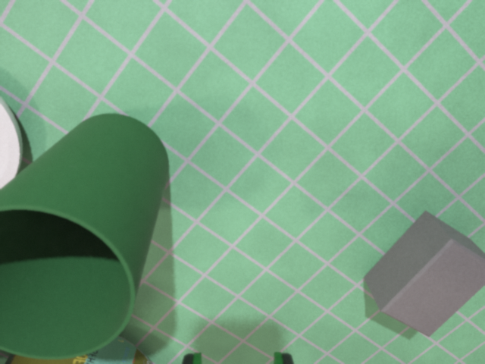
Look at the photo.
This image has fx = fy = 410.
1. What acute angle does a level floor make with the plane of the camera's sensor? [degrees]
25 deg
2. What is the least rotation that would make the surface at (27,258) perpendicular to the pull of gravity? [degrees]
89 deg
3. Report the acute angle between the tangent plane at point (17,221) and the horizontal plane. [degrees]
89 deg
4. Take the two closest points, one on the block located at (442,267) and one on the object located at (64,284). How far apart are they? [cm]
11 centimeters
